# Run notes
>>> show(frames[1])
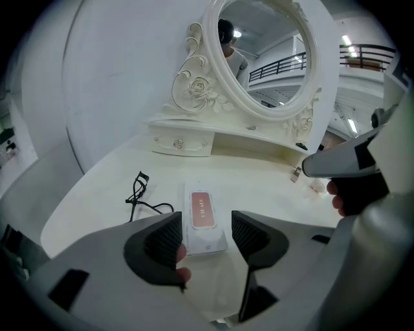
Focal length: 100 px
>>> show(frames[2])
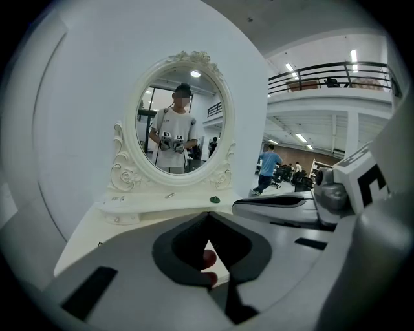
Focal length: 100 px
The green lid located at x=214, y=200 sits 489 mm from the camera.
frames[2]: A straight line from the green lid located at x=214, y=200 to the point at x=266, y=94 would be 932 mm long.
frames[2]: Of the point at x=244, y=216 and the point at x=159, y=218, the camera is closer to the point at x=244, y=216.
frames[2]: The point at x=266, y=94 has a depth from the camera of 651 mm.
